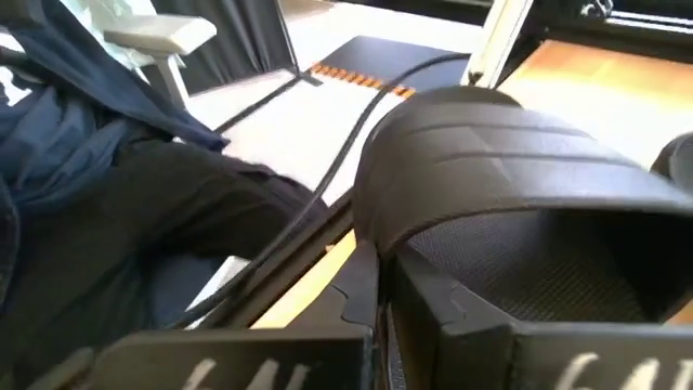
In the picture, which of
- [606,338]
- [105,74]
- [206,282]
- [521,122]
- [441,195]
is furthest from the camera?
[105,74]

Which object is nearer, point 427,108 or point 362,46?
point 427,108

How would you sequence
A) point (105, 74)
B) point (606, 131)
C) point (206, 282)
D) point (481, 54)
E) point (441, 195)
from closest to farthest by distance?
point (441, 195) → point (606, 131) → point (481, 54) → point (206, 282) → point (105, 74)

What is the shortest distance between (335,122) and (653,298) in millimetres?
1430

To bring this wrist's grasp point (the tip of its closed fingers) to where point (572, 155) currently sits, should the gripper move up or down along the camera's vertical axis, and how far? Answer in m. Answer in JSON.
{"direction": "up", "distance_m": 0.030}

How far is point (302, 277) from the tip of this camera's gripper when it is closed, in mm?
75

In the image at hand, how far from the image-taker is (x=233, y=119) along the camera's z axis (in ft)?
5.44

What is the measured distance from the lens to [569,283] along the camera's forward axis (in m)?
0.14

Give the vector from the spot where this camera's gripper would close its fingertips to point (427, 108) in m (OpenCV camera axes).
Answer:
(0.017, -0.051, 0.021)

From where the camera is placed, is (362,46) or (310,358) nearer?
(310,358)

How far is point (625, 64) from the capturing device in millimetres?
237

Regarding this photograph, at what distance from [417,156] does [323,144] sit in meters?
1.33

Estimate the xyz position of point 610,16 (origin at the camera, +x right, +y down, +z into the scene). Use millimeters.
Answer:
(195, -135, 263)

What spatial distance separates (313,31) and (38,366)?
2213 mm

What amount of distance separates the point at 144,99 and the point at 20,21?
0.683 feet

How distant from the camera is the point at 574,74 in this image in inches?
9.42

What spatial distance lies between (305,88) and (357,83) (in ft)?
0.88

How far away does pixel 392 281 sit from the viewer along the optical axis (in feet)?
0.30

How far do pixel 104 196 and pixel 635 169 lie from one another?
0.55 metres

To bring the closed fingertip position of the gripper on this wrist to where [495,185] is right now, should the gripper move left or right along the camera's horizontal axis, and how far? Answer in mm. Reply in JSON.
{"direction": "right", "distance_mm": 26}

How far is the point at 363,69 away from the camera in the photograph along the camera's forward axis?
69.27 inches

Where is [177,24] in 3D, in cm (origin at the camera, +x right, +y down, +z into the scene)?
(-32.2, -31.6, 64.2)

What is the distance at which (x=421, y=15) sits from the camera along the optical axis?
35.8 centimetres

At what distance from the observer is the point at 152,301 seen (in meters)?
0.41

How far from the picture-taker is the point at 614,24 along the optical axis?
25.3cm

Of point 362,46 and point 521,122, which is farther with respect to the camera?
point 362,46

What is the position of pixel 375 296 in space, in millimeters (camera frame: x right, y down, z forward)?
(5, 20, 70)
